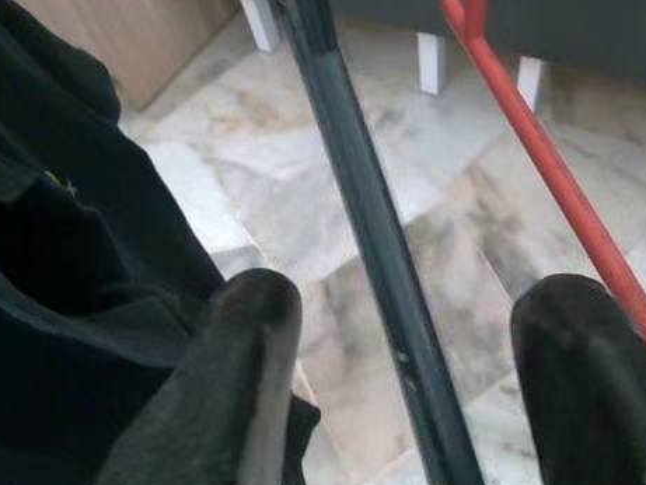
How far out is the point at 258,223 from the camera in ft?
3.411

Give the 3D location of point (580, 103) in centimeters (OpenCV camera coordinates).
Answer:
(47.1, -25.5, 100.1)

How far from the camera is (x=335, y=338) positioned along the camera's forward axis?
0.880 meters

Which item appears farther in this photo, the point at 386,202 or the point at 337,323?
the point at 337,323

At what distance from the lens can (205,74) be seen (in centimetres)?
130.6

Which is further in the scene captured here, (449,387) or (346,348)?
(346,348)

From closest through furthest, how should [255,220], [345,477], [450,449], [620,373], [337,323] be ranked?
[620,373]
[450,449]
[345,477]
[337,323]
[255,220]

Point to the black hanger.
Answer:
[377,279]

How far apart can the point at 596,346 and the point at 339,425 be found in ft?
2.534

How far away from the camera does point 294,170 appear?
108.2cm

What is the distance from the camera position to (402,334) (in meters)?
0.097

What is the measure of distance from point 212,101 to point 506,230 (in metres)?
0.703

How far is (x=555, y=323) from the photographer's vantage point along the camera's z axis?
0.085 metres

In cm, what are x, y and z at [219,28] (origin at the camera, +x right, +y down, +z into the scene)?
(-23.0, -47.9, 130.6)

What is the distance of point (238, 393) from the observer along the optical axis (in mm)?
67

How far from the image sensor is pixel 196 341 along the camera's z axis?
7.6 cm

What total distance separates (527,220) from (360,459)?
0.467m

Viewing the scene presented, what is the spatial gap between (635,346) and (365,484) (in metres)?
0.749
